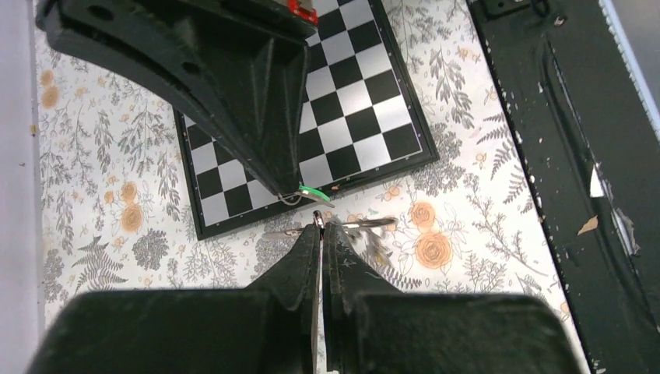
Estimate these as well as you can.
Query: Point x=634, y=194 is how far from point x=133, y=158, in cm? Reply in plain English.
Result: As the crow flies, point x=133, y=158 to point x=634, y=194 is 62.9 cm.
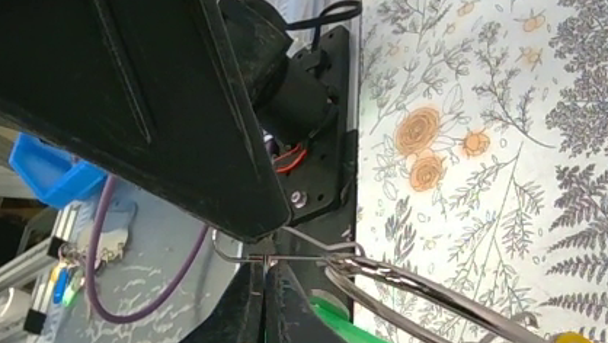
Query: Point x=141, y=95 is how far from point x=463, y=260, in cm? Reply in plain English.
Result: As the crow flies, point x=463, y=260 to point x=141, y=95 is 28.4 cm.
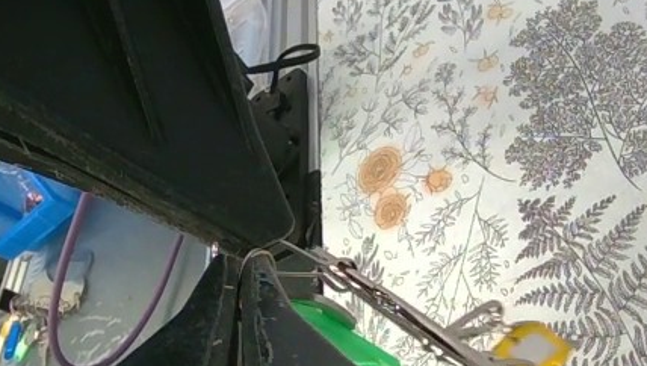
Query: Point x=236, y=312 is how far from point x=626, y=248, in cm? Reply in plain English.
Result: As the crow flies, point x=626, y=248 to point x=236, y=312 is 29.3 cm.
